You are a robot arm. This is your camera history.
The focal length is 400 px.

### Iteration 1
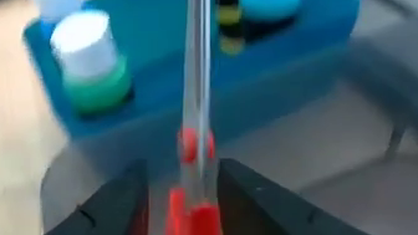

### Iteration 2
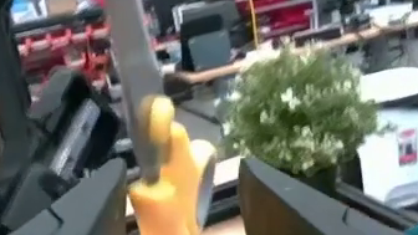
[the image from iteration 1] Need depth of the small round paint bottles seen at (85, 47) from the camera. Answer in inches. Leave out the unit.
6.7

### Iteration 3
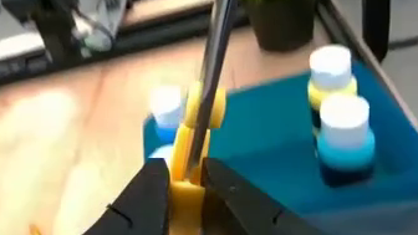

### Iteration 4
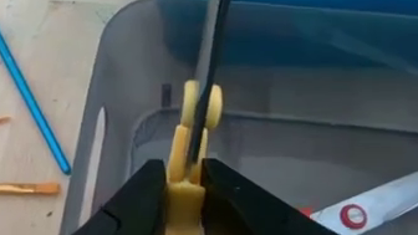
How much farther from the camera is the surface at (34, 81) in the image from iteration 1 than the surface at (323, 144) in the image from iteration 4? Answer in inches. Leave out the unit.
3.7
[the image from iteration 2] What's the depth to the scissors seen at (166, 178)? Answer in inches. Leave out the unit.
4.9
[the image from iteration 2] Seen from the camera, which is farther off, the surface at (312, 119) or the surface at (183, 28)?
surface at (183, 28)
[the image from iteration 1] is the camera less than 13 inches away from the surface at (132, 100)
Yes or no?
Yes
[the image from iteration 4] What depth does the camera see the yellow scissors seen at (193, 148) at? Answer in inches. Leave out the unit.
3.7
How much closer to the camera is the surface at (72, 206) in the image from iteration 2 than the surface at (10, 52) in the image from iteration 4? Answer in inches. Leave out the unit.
5.9
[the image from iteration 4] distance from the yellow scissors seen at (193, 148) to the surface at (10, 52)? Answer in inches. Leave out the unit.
7.0
